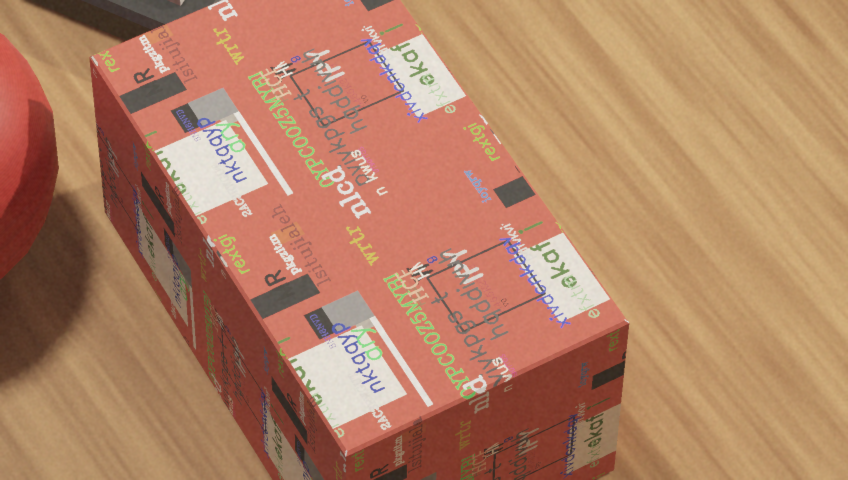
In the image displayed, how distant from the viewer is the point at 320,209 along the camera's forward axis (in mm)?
916

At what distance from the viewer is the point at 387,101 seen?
3.069 feet

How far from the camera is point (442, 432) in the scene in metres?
0.892

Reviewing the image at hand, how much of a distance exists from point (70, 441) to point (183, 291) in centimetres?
4.8

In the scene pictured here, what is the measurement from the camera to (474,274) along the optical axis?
0.906 meters

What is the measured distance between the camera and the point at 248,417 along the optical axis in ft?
3.110

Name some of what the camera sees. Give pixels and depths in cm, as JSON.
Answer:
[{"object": "box", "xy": [355, 249], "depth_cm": 91.0}]

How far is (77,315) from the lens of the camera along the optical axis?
98.1cm

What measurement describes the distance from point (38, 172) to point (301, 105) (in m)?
0.070

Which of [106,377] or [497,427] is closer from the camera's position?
[497,427]

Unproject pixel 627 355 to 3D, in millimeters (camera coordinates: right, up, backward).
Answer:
(53, -30, -976)

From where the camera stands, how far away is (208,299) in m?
0.935

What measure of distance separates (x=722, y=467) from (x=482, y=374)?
0.095 metres

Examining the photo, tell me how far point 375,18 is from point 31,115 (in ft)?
0.297

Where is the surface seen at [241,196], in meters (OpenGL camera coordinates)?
(-0.045, 0.011, -0.918)

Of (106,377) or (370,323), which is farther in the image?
(106,377)

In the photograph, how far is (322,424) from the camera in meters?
0.884
